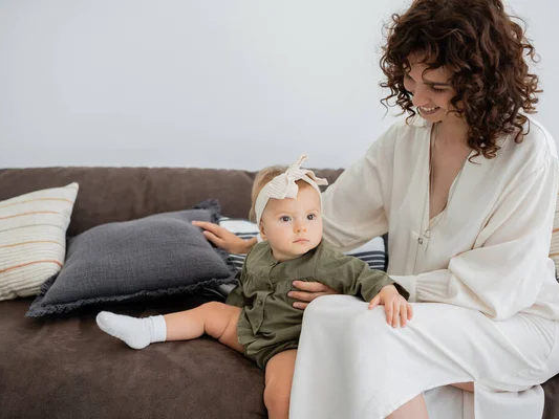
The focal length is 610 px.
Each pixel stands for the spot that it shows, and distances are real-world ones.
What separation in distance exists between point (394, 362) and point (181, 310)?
33.3 inches

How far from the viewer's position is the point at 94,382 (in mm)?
1546

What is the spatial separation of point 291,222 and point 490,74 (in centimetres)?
61

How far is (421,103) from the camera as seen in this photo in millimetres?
1506

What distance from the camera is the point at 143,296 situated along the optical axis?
189 cm

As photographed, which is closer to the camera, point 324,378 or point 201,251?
point 324,378

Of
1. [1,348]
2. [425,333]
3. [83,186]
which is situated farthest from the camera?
[83,186]

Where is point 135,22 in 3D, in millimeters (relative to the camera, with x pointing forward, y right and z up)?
(2572, -601, 783)

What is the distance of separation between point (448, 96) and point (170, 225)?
1.00 metres

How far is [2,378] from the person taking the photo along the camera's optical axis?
1.59 metres

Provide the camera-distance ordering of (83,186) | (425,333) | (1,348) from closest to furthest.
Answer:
(425,333) → (1,348) → (83,186)

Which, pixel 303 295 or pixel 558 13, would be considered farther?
pixel 558 13

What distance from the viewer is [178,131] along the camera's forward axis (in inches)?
106

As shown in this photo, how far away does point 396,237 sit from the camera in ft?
5.82

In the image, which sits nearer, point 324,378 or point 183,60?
point 324,378

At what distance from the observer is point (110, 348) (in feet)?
5.55

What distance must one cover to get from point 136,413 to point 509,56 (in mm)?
1230

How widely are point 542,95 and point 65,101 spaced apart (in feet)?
6.95

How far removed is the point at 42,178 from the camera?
2383 mm

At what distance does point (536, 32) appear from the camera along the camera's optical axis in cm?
270

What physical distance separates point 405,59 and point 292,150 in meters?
1.27

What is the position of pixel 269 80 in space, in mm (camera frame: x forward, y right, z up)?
(2659, -45, 562)

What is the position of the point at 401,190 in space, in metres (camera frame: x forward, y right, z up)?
(1.77, 0.35, 0.06)
